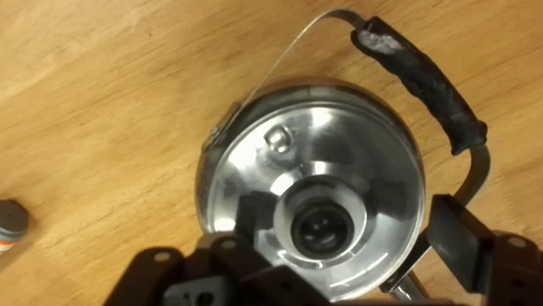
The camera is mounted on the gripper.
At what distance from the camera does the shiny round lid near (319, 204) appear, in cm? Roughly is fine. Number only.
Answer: 15
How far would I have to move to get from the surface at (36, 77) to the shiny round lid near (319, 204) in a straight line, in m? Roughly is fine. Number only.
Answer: 0.19
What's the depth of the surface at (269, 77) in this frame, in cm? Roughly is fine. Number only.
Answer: 23
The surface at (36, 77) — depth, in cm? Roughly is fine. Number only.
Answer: 23
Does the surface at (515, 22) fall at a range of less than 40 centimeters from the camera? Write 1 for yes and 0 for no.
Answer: 1
